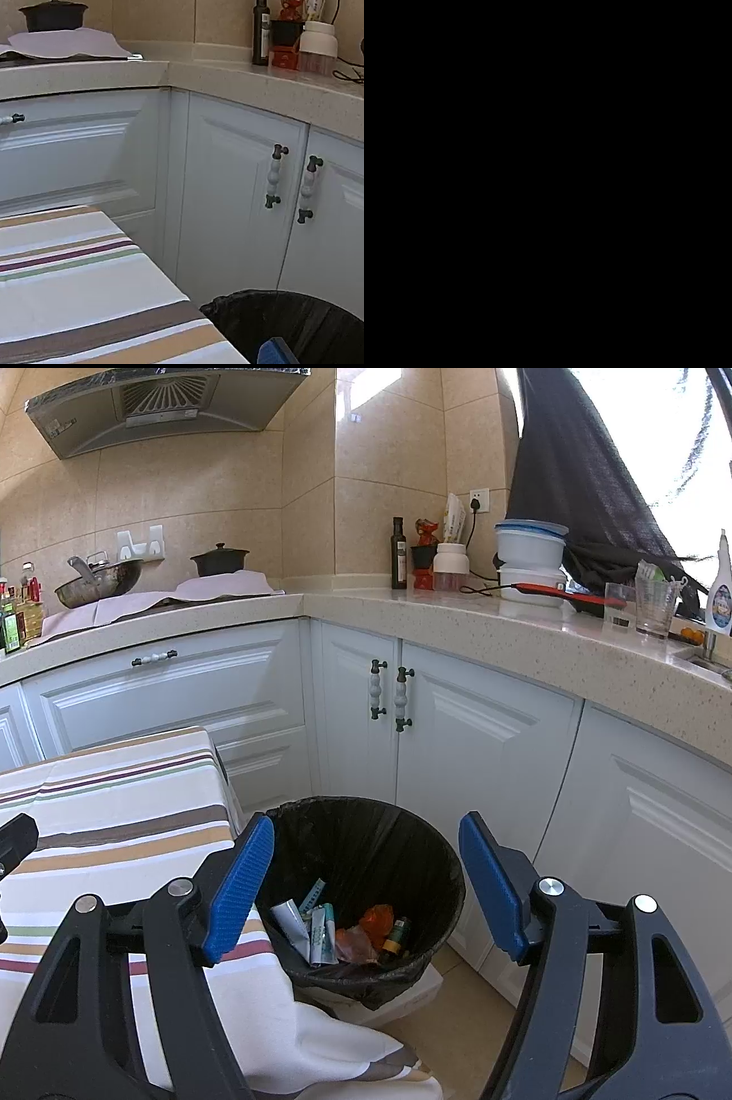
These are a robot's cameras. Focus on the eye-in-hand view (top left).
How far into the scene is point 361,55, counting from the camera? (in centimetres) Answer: Point 361,55 sits about 104.9 centimetres away.
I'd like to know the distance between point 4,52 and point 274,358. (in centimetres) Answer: About 80.2 centimetres.
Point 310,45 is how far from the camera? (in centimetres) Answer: 100.3 centimetres.
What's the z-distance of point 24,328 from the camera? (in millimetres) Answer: Estimated at 294 millimetres.
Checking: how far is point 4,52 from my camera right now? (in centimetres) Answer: About 72.4 centimetres from the camera.
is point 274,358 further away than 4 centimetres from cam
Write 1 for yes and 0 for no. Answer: 1
